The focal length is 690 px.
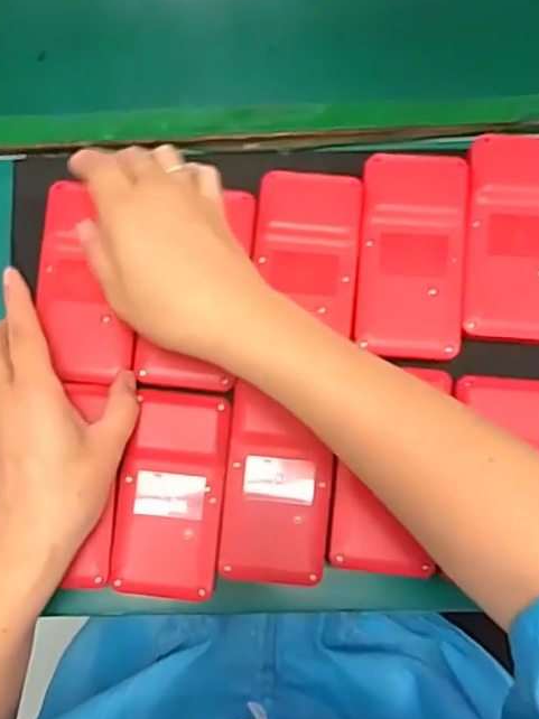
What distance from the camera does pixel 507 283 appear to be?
44.0 centimetres

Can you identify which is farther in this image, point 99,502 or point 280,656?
point 280,656

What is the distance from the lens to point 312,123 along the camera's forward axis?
1.540 ft

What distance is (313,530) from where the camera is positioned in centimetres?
39.8

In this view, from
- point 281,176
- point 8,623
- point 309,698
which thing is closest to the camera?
point 8,623

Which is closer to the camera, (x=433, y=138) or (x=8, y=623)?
(x=8, y=623)

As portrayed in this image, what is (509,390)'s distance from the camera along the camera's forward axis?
425 mm

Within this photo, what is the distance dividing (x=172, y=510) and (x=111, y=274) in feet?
0.45

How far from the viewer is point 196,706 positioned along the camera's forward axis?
0.38 metres

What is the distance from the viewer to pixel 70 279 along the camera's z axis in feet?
1.37

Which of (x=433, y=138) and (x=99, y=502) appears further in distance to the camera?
(x=433, y=138)

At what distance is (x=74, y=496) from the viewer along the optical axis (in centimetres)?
33.4

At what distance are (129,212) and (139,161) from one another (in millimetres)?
47

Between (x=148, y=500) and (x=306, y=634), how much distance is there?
152 mm

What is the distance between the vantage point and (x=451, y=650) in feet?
1.44

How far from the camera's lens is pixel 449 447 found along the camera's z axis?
0.31 m

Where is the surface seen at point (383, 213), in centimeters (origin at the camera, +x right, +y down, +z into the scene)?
(6.6, -8.4, 44.2)

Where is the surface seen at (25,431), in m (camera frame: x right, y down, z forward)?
(-0.124, 0.036, 0.335)

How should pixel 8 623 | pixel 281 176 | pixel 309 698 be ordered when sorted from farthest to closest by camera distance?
pixel 281 176
pixel 309 698
pixel 8 623

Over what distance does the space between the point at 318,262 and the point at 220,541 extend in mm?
177

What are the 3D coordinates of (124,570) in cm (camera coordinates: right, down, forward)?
(-8.5, 12.4, 38.3)

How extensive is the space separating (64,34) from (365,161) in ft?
0.71

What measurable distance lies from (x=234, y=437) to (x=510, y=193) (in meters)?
0.22
